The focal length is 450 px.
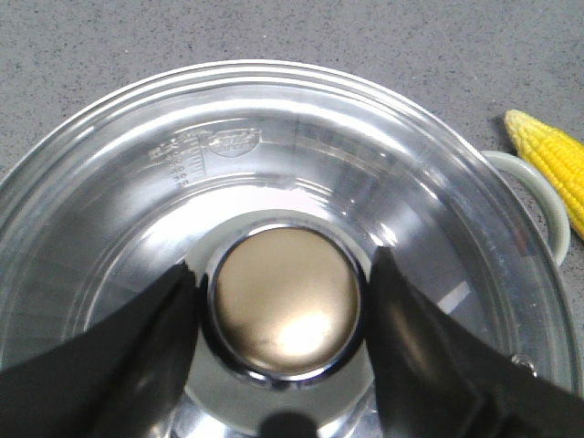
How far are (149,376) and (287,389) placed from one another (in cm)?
3.4

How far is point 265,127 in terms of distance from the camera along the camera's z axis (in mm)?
226

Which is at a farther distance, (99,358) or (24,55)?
(24,55)

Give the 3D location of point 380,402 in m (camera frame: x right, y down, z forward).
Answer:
(0.020, 0.046, 0.102)

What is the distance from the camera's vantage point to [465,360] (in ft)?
0.249

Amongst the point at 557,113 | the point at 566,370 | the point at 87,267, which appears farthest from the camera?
the point at 557,113

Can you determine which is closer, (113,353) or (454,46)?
(113,353)

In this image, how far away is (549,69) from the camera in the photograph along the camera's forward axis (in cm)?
41.6

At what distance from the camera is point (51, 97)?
350mm

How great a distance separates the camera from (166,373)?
0.091 metres

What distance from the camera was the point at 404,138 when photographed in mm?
212

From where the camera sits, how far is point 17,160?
328 millimetres

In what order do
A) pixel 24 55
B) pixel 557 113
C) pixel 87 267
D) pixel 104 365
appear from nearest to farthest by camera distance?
1. pixel 104 365
2. pixel 87 267
3. pixel 24 55
4. pixel 557 113

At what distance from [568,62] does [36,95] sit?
0.465 m

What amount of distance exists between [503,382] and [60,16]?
0.426 m

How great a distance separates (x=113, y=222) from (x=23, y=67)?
21.6 centimetres

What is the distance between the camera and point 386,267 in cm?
10.9

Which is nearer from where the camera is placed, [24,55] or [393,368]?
[393,368]

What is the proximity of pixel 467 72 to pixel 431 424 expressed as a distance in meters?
0.383

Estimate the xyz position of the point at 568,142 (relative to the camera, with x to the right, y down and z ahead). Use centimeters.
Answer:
(20.6, -4.2, 33.8)

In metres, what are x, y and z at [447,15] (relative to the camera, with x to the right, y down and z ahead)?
(0.147, -0.174, 0.428)

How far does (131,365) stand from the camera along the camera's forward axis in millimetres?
74

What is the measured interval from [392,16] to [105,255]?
13.16 inches
